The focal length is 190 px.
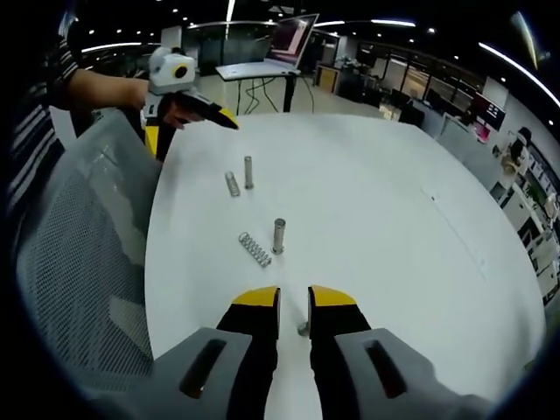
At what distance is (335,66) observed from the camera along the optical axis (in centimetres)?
403.3

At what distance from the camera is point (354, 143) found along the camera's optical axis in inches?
19.03

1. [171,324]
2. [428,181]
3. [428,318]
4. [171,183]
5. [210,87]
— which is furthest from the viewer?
[210,87]

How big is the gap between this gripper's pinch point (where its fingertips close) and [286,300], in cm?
7.8

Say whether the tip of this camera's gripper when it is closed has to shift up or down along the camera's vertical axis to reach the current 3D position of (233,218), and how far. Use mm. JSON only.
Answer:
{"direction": "up", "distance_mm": 45}

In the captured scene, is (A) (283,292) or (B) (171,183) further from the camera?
(B) (171,183)

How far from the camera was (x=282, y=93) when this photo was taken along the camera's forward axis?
3287mm

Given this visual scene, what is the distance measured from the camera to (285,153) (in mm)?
398

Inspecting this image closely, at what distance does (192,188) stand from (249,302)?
27.0 centimetres

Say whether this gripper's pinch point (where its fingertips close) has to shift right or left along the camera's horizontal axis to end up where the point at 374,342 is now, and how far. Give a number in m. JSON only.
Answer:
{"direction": "right", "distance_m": 0.029}

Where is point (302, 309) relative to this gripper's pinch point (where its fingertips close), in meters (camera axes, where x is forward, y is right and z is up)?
(0.059, 0.012, -0.053)

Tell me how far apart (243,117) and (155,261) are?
0.49m

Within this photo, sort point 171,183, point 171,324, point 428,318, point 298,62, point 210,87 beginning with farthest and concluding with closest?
1. point 210,87
2. point 298,62
3. point 171,183
4. point 428,318
5. point 171,324

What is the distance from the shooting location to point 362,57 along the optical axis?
333.8 cm

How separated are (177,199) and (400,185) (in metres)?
0.46

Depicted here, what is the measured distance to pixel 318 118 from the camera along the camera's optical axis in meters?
0.59

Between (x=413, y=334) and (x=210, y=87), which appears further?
(x=210, y=87)

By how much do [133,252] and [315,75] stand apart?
18.464 feet

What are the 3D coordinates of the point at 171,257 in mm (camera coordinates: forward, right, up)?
(204, -153, -67)

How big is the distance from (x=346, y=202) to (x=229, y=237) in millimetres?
200

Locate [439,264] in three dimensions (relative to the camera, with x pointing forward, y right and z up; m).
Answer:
(0.232, 0.267, -0.102)

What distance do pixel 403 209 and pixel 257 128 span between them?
0.42 meters

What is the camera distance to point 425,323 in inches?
6.45

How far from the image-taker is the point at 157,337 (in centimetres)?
13.0

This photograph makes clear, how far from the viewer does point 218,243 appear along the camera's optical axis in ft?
0.76

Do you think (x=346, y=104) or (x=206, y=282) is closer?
(x=206, y=282)

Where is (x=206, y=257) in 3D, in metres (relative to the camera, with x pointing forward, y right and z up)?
(0.213, -0.104, -0.065)
